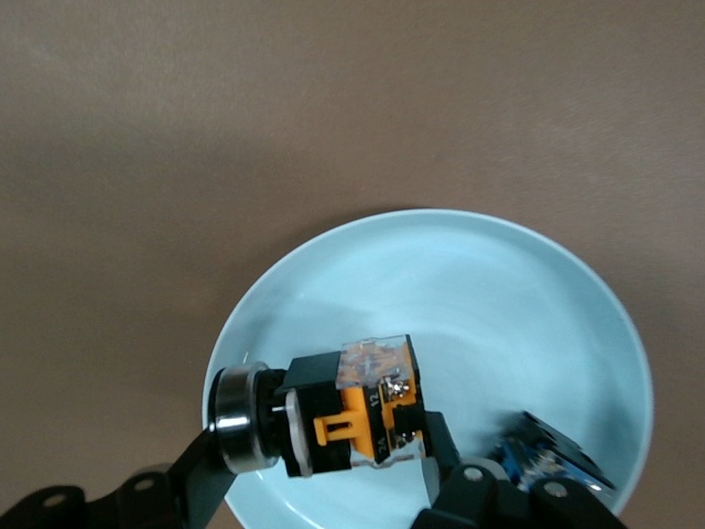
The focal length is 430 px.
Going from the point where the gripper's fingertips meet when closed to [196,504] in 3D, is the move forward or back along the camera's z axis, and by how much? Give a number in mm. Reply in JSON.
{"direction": "back", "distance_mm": 44}

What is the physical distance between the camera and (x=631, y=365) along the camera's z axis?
0.170m

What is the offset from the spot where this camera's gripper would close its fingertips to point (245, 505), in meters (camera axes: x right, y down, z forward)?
(-0.040, 0.045, 0.028)

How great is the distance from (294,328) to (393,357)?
0.055 metres

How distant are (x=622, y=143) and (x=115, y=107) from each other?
0.669ft

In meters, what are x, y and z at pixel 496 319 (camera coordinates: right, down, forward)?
(0.061, 0.021, 0.184)

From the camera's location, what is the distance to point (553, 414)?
0.192m

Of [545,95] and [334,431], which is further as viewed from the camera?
[545,95]

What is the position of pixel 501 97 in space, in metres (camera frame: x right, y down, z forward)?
(0.057, -0.067, 0.166)

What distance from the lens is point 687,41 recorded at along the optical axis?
6.24 inches

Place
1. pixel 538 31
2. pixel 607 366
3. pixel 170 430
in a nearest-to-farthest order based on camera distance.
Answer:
pixel 538 31, pixel 607 366, pixel 170 430

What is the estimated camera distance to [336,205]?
17.7cm

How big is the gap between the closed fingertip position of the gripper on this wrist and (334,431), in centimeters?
3.0

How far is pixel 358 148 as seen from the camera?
17.2cm

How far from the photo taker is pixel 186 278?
186 millimetres

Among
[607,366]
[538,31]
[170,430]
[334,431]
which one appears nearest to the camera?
[334,431]

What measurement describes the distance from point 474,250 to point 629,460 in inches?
4.36

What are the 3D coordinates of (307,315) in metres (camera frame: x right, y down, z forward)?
(-0.021, 0.020, 0.186)

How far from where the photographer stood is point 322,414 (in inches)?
5.35

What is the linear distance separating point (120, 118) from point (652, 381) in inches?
10.05

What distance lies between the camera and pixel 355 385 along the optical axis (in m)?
0.135

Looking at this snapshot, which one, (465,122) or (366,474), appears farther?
(366,474)

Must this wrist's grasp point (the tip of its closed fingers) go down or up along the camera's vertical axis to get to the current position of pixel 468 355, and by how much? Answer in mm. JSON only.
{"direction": "up", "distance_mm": 24}

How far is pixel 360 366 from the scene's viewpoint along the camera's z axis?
147 millimetres

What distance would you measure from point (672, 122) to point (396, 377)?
0.147 m

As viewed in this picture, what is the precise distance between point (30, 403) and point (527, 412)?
23.3 centimetres

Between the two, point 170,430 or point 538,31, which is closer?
point 538,31
